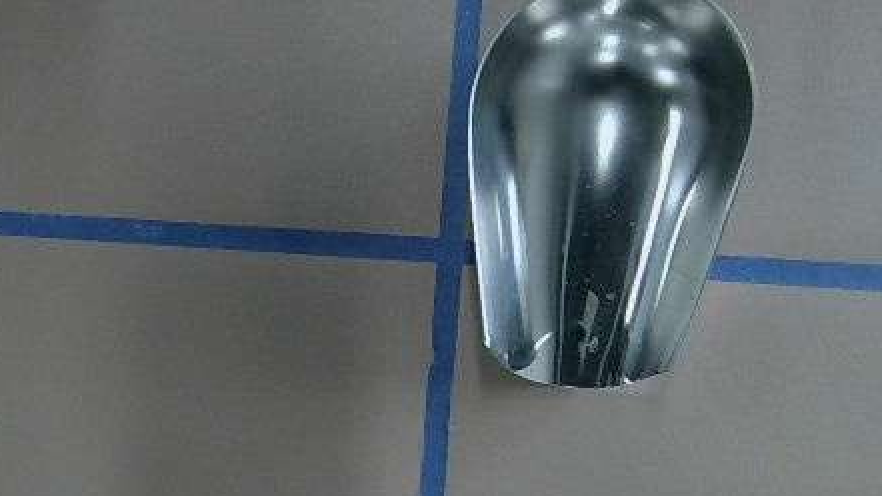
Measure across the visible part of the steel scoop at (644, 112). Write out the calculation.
True size: about 9.5 cm
Opposite edges: (471, 112), (753, 112)
Apparent size = 753 - 471 = 282 px
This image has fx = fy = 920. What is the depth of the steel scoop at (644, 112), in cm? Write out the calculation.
Distance = focal length * true size / apparent size = 920 * 9.5 / 282 = 31.0 cm
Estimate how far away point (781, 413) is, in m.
0.350
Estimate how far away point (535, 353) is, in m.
0.343
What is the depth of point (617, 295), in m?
0.332
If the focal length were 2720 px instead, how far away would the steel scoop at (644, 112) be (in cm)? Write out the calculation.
Distance = focal length * true size / apparent size = 2720 * 9.5 / 282 = 91.6 cm
